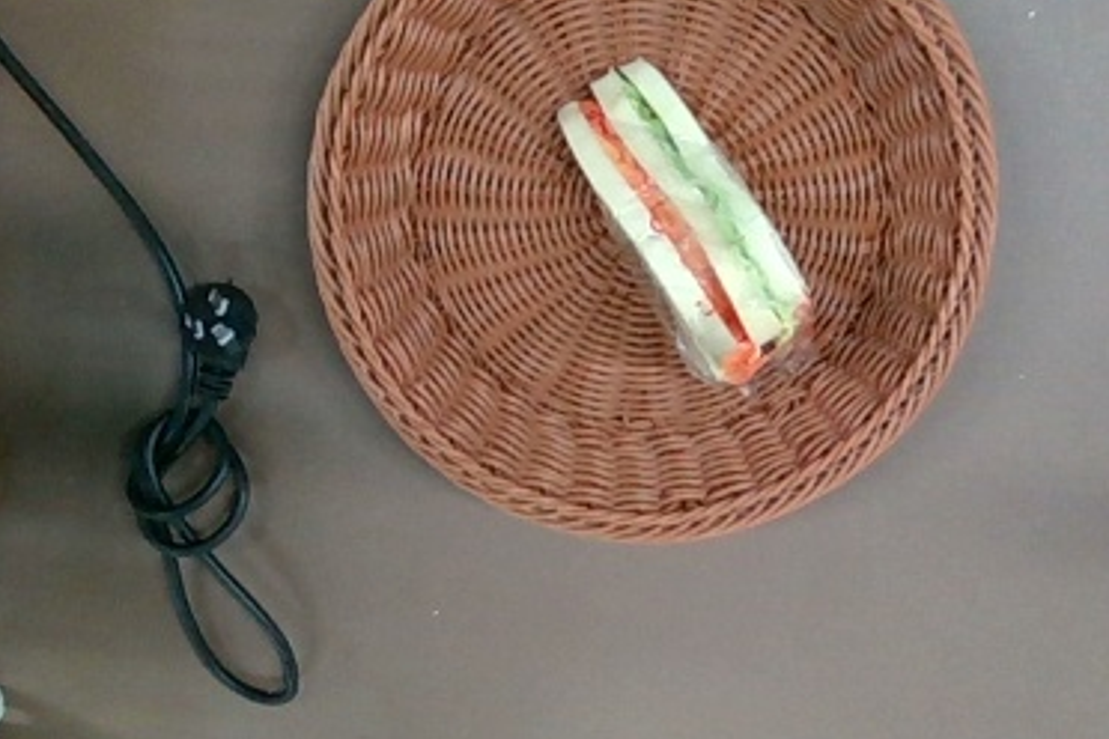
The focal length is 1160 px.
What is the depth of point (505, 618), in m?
0.607
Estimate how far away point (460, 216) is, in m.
0.536
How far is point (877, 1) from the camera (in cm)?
47.1
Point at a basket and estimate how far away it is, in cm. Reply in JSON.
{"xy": [442, 299], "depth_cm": 54.7}
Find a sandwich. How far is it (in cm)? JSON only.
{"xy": [681, 224], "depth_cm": 45.8}
